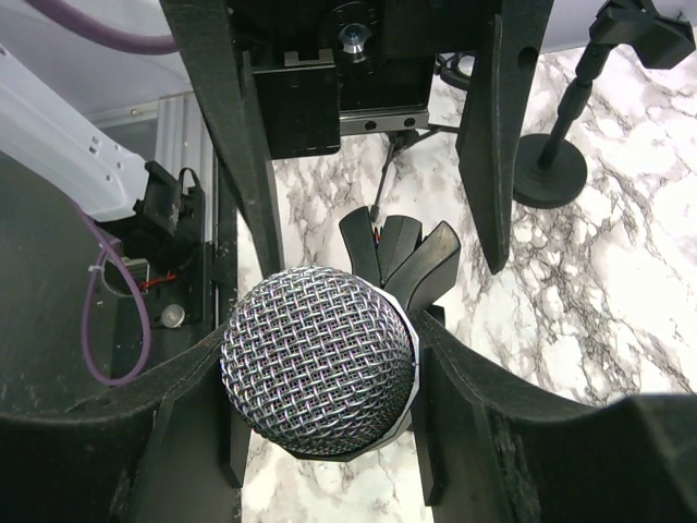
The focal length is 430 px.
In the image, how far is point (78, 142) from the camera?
1.164 feet

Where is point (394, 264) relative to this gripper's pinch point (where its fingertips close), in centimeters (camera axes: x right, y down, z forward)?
(2.4, -1.9, 2.5)

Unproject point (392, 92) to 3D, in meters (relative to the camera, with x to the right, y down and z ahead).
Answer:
(0.020, -0.084, 0.209)

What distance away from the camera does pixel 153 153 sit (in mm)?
644

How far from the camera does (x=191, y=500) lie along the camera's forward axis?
0.08 metres

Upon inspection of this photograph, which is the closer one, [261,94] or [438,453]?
[438,453]

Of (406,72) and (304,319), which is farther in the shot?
(406,72)

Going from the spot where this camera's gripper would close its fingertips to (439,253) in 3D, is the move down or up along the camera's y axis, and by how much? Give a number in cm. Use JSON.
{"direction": "up", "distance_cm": 2.4}

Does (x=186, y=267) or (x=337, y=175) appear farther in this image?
(x=337, y=175)

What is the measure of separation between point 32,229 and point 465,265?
0.60 m

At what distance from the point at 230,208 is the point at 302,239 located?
0.386ft

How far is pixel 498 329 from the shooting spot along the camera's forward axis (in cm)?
47.8

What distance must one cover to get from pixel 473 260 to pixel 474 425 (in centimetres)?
46.7

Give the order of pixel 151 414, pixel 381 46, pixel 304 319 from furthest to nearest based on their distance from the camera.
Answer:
pixel 381 46
pixel 304 319
pixel 151 414

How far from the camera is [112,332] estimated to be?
526mm

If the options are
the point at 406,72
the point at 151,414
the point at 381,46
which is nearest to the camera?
the point at 151,414

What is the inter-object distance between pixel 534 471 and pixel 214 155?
0.65m

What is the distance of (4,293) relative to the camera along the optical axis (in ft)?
1.85

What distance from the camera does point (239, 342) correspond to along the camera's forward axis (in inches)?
3.60

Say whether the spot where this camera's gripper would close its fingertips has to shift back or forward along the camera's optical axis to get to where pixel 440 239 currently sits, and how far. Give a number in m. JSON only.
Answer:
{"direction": "forward", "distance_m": 0.026}

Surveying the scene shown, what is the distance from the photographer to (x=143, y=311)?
1.660 feet

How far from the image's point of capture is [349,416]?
0.09 metres

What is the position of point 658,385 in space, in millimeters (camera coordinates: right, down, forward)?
(317, 125, 436)

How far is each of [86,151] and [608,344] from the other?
54.5 centimetres

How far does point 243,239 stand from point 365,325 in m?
0.50

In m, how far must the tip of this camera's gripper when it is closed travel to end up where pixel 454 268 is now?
0.06

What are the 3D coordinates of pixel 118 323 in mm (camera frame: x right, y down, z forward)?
(-292, 74, 531)
